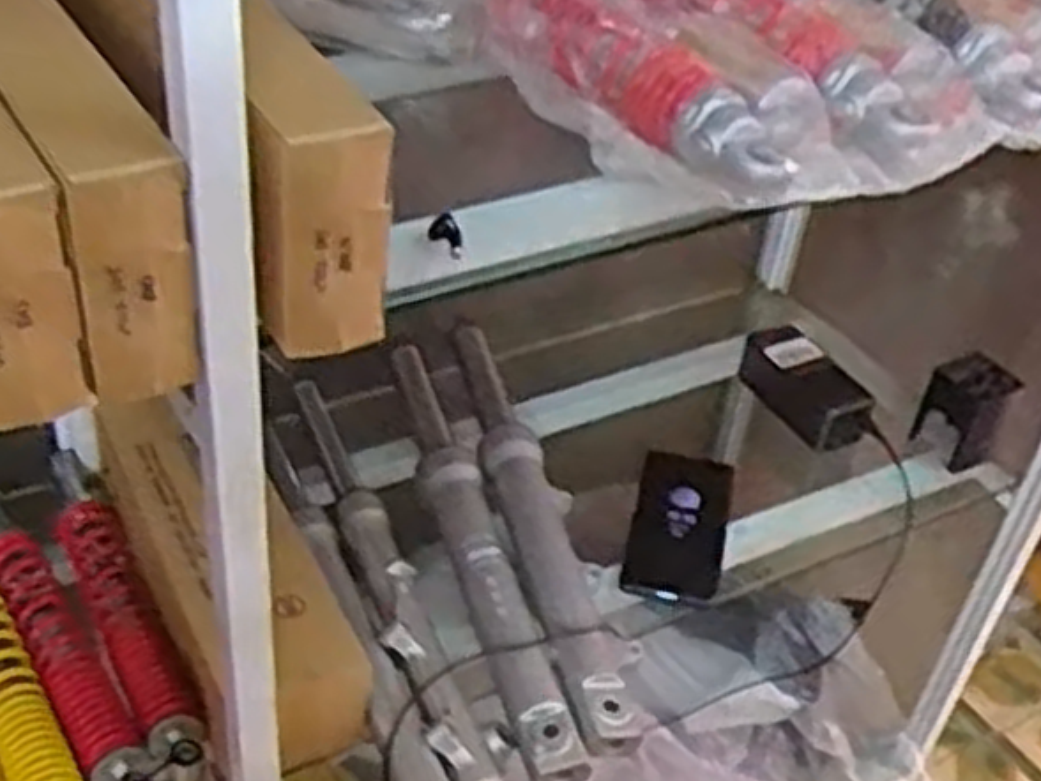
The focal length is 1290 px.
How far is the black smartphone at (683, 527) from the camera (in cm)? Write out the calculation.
Edge pixels: (690, 456), (665, 602)
Real span parallel to the image plane ≈ 12.1 cm
Apparent span = √((690 - 665)² + (602 - 456)²) = 148 px
Depth = focal length · real span / apparent span = 1290 · 12.1 / 148 = 105.5 cm
